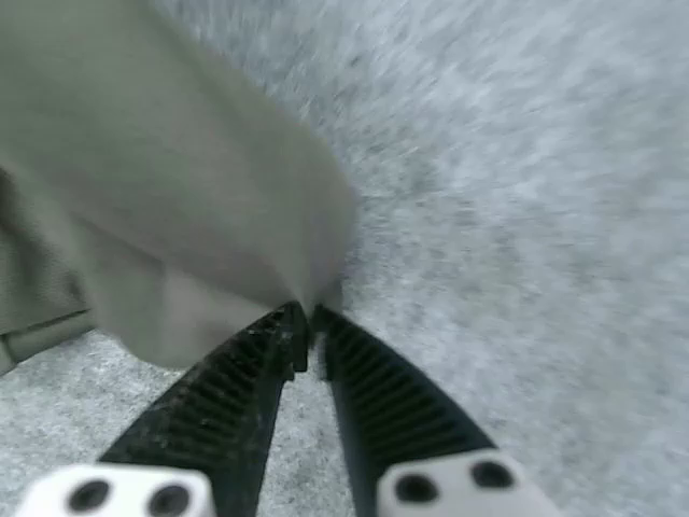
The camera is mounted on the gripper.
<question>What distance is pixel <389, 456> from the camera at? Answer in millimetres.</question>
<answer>84 millimetres.</answer>
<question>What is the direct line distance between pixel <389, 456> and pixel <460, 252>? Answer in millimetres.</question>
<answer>116 millimetres.</answer>
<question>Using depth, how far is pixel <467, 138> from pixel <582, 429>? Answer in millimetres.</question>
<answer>139 millimetres.</answer>
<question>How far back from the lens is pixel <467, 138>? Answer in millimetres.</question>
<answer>176 millimetres.</answer>
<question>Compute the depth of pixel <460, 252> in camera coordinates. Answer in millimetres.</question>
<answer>188 millimetres.</answer>
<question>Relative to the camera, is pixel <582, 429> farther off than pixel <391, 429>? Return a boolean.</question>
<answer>True</answer>
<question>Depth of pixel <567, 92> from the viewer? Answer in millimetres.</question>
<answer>172 millimetres.</answer>
